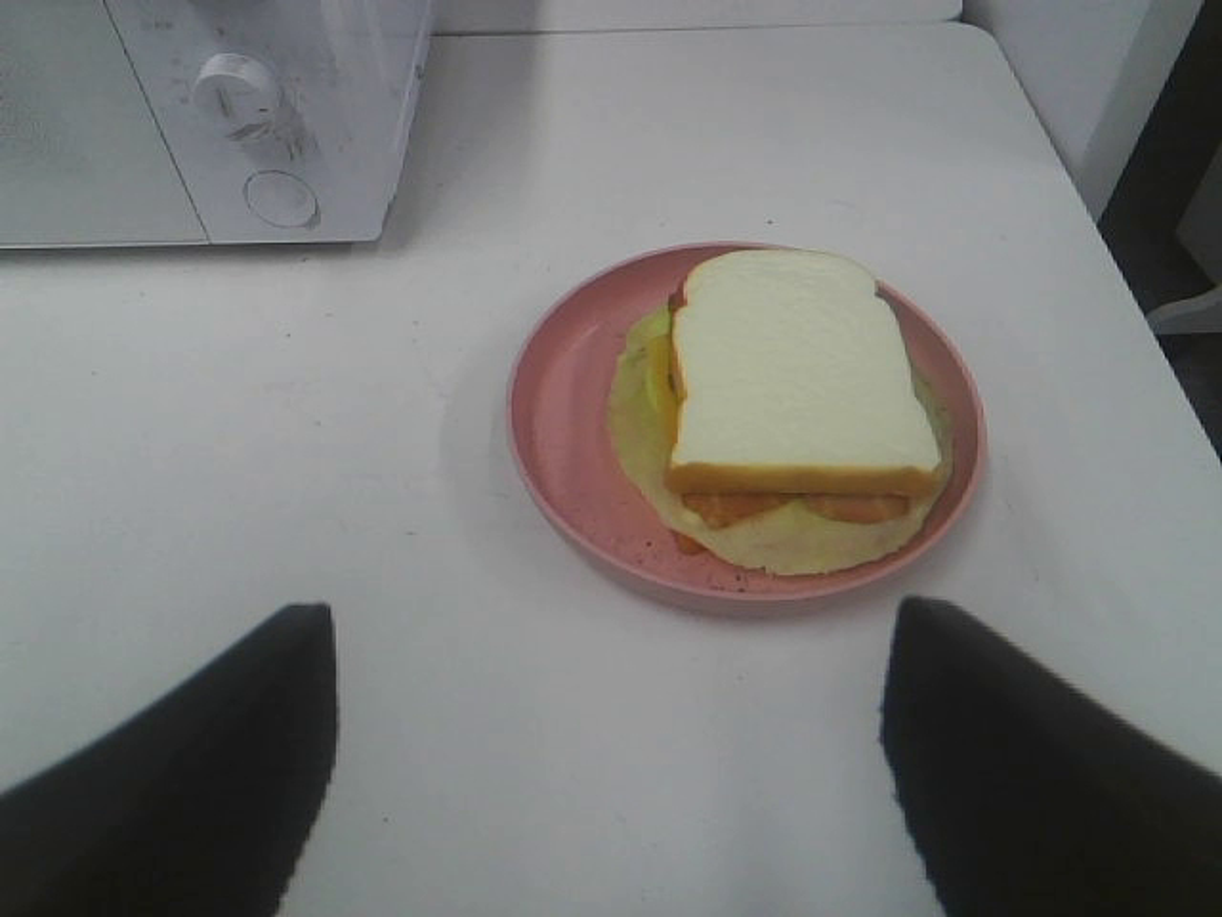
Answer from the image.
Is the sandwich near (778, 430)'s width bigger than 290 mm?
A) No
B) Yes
A
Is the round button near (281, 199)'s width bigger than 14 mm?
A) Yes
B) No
A
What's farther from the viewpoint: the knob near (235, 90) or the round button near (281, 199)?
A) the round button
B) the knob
A
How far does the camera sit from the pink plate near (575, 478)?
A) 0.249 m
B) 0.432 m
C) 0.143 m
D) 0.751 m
B
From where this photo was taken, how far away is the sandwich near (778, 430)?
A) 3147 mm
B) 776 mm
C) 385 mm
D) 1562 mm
C
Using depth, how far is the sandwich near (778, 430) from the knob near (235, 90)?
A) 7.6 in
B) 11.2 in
B
